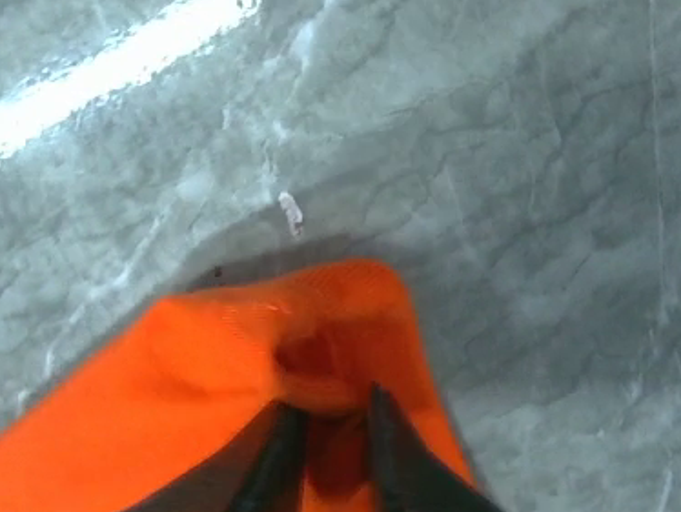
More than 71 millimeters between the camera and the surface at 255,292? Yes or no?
yes

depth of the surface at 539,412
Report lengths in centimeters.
15.1 centimeters

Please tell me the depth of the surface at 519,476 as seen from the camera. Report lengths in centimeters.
15.8 centimeters

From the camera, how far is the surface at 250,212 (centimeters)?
14.5 centimeters

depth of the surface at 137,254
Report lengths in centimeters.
15.3 centimeters

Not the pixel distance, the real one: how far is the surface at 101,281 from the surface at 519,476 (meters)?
0.103 meters

